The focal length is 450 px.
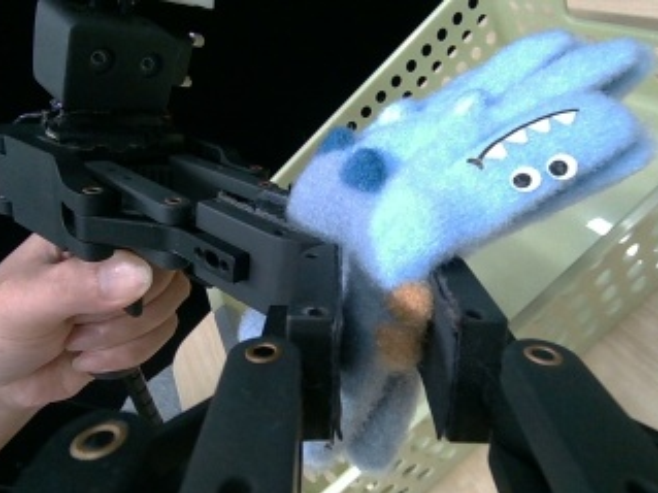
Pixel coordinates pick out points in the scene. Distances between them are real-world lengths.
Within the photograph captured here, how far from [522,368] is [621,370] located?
190mm

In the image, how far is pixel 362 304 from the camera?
0.297 ft

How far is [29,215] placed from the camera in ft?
0.494

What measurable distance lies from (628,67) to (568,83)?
0.039 feet

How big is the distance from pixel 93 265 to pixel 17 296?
37 mm

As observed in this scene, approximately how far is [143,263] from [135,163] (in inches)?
1.85

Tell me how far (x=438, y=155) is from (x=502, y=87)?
22 mm

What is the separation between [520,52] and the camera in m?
0.097

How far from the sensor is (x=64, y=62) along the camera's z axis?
0.521 feet

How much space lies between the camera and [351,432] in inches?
3.61

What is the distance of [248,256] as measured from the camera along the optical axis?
0.120 metres

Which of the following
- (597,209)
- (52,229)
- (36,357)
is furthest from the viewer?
(597,209)

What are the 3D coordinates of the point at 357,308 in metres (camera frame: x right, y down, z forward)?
(0.006, 0.013, 0.091)

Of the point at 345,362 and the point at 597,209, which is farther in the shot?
the point at 597,209

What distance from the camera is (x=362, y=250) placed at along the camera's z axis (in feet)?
0.312

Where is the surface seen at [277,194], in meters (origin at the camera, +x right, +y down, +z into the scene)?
(-0.018, -0.018, 0.155)

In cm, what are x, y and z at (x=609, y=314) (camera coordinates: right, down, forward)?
(13.2, 3.2, 20.8)

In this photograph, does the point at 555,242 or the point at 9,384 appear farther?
the point at 555,242

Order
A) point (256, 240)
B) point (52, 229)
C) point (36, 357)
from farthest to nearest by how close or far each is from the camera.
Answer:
point (36, 357) → point (52, 229) → point (256, 240)

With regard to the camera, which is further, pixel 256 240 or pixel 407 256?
pixel 256 240

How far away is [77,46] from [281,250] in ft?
0.374

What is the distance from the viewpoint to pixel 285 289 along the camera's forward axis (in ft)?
0.379

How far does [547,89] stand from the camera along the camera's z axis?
88mm
